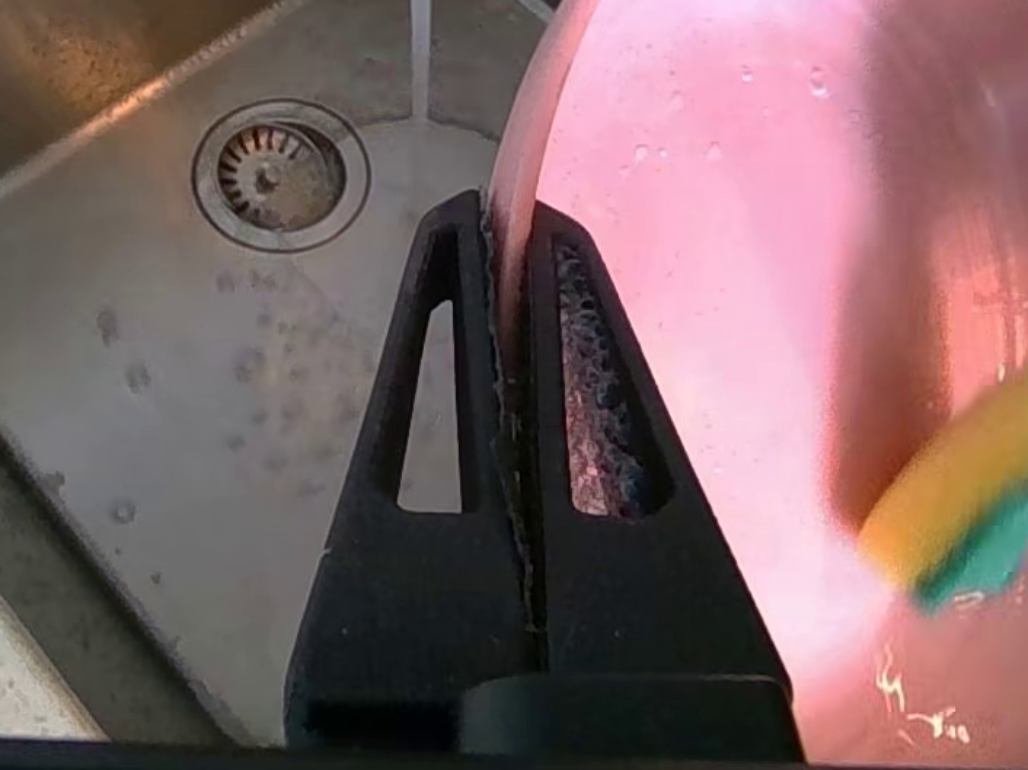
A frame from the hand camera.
**Question:** Suppose the pink plate near 800,124 gets nudged to the left in the picture; would it end up more centred?
**Answer:** yes

**Question:** Is the pink plate near 800,124 neither left of the centre nor in the exact middle of the photo?
**Answer:** yes

